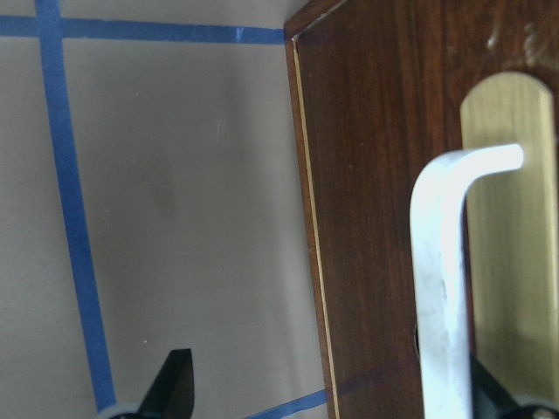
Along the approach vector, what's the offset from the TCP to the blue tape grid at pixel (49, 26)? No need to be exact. 6 cm
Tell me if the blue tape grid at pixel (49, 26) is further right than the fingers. no
